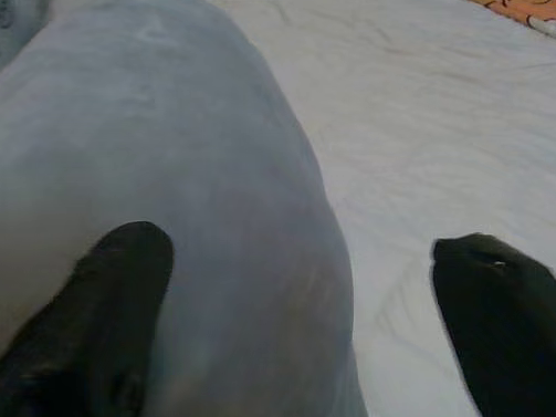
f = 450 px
[request] Camera-to-grey pillow seen at 151,171 range?
[reply] 0.132 m
[request] For point 33,201 and point 503,355, how much farther from the camera is the first?
[reply] 0.030 m
[request] I want to know how far the grey pillow seen at 151,171 is from point 168,75.
[reply] 0.070 m
[request] Order point 462,298 and point 124,128 by distance to the camera: which is closest?
[reply] Point 462,298
[request] What's the z-distance of point 325,23 from the camera?
[reply] 0.868 m
[request] distance from point 33,201 to point 503,355?
[reply] 0.103 m
[request] Is point 168,75 nearer to the camera than point 554,113, or the other way round?
[reply] Point 168,75
